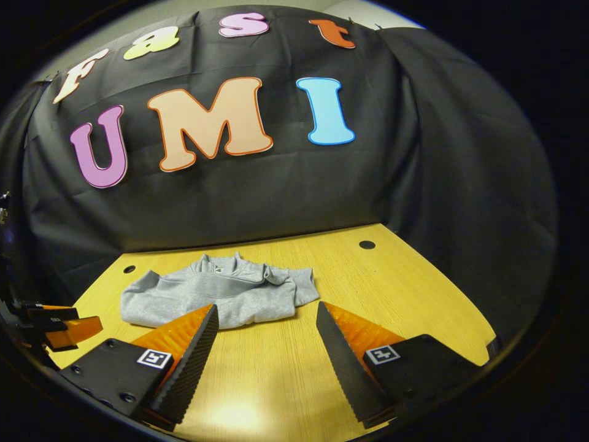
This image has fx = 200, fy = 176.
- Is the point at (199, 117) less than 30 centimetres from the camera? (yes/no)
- no
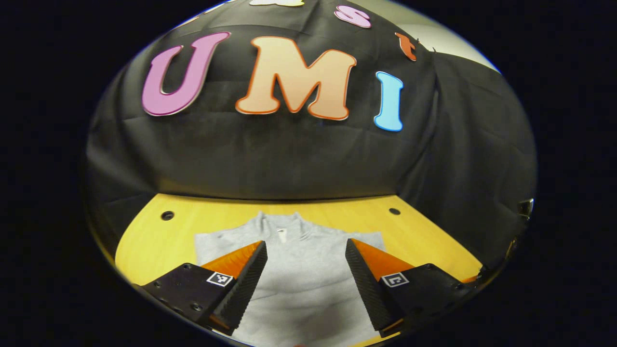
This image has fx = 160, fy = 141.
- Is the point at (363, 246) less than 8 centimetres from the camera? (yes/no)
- no
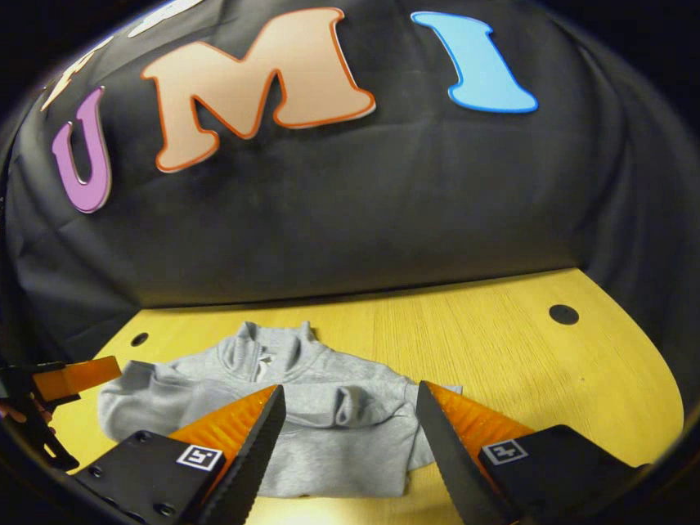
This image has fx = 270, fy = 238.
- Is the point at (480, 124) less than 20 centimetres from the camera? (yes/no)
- no
